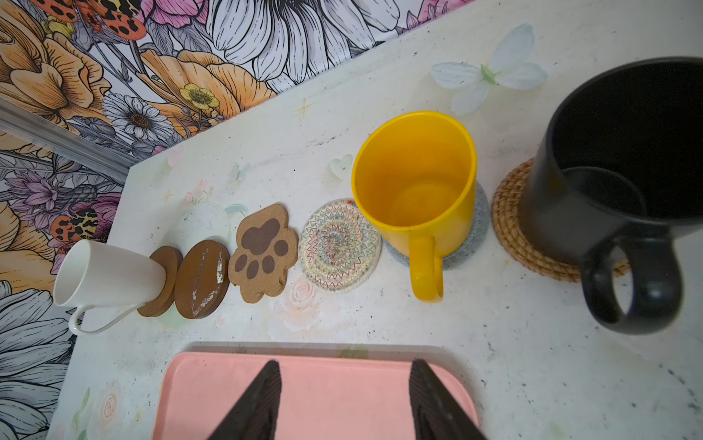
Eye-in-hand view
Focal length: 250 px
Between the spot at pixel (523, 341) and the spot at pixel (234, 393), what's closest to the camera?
Closer: the spot at pixel (523, 341)
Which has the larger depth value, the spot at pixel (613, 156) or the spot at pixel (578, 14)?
The spot at pixel (578, 14) is further.
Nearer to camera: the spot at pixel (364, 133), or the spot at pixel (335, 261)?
That's the spot at pixel (335, 261).
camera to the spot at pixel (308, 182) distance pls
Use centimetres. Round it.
That's 34 cm.
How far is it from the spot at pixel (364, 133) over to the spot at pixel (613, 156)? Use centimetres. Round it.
Looks like 23 cm.
